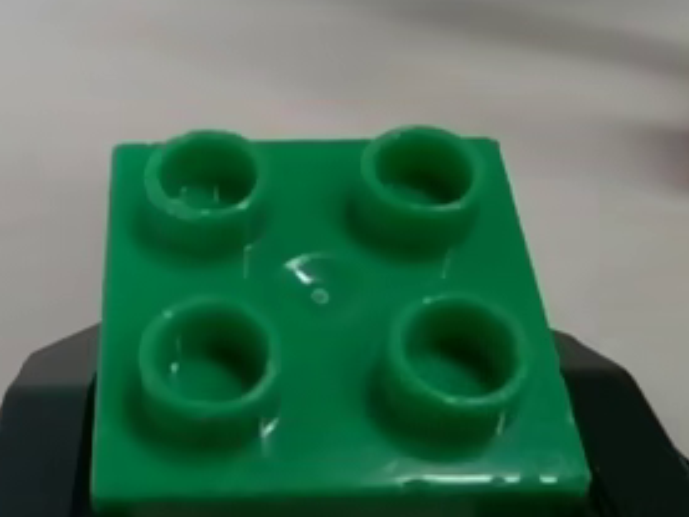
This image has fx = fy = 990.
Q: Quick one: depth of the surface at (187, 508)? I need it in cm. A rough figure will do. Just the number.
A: 6
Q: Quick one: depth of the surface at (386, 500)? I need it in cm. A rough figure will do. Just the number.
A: 7
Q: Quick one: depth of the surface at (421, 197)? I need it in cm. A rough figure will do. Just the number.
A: 8
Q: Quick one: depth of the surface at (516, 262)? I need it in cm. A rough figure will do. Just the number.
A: 8
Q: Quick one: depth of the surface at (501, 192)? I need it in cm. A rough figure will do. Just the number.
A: 8
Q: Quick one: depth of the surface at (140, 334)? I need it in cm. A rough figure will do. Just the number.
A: 7
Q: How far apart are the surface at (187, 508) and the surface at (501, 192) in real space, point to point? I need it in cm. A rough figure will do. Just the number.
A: 4
